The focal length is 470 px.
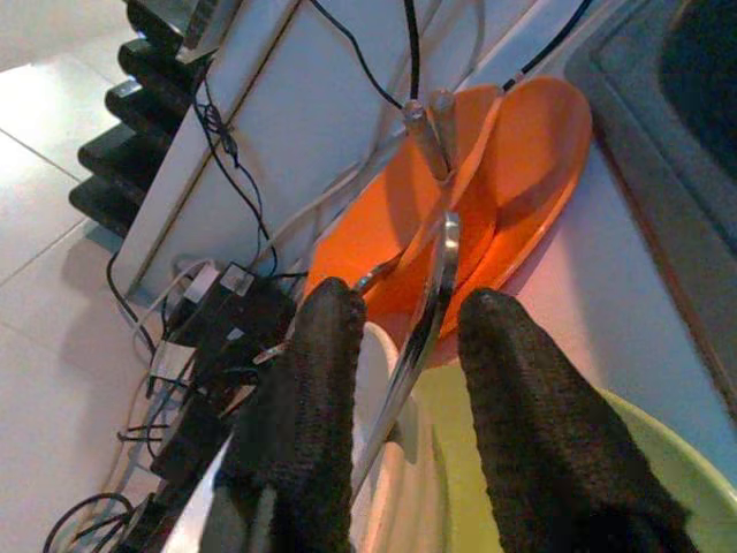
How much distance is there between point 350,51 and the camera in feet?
1.365

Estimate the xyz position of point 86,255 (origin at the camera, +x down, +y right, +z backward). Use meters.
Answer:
(-0.035, -0.442, -0.714)

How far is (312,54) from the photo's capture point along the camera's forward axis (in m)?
0.426

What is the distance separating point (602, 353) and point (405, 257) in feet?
0.304

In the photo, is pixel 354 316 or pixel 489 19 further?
pixel 489 19

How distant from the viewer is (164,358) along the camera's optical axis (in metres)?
0.556

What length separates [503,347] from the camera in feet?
0.256

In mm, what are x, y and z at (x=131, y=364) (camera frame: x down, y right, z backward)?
(126, -348, -669)

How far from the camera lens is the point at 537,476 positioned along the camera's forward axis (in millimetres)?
63

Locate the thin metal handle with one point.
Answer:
(434, 271)

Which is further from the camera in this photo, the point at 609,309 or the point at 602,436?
the point at 609,309

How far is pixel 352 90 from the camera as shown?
44.1 cm

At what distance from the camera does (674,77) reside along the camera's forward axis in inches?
10.02

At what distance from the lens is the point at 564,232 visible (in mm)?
229

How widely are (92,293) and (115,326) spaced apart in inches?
2.48

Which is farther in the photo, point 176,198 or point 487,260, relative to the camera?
point 176,198

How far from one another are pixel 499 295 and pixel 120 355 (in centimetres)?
70.1
